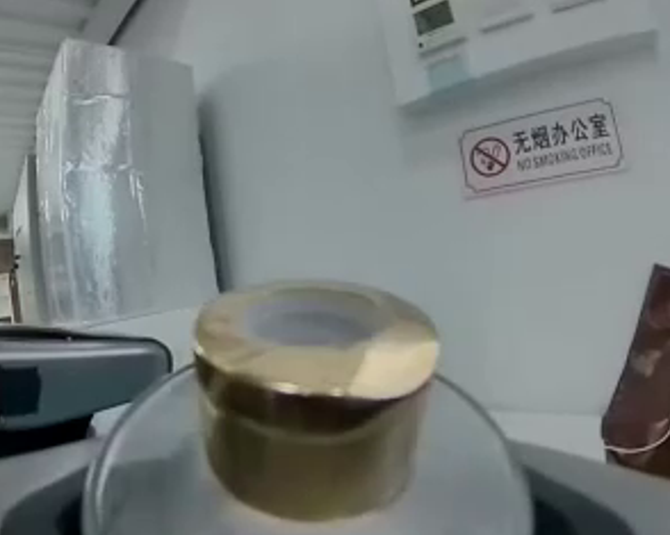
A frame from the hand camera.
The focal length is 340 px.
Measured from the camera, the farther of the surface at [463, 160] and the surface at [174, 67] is the surface at [174, 67].
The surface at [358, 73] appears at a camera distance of 64.0 cm.
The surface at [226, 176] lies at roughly 90.2 cm from the camera.
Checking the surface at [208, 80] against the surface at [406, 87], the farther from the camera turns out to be the surface at [208, 80].
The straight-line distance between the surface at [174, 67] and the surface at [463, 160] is 78.7 cm.
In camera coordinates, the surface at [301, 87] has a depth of 72.6 cm.
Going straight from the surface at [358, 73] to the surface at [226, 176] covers 45.6 cm.
